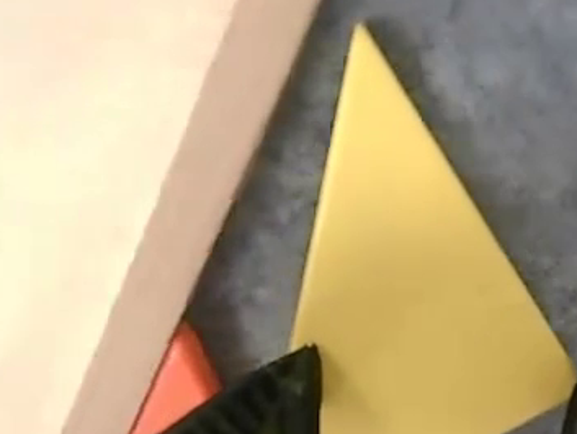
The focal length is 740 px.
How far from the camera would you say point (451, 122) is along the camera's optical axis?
111 mm

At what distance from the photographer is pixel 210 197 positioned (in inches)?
4.42

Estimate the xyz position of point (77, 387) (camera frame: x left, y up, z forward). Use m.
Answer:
(0.036, -0.029, 0.129)

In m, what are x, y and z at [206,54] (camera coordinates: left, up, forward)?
(0.012, 0.023, 0.109)

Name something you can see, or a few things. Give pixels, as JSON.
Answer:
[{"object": "yellow triangle", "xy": [417, 271]}]

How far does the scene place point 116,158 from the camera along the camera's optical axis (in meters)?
0.115

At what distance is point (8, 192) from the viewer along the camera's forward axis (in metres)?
0.118

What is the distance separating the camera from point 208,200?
113 mm

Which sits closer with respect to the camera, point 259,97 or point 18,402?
point 259,97

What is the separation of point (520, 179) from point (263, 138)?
40 mm

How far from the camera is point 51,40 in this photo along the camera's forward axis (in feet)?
0.361

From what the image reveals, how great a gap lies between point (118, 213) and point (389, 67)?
4.7 centimetres

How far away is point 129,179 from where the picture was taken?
0.116 meters

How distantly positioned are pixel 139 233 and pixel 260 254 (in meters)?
0.019

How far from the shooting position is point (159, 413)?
0.412ft

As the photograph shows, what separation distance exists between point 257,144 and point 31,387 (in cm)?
5.9
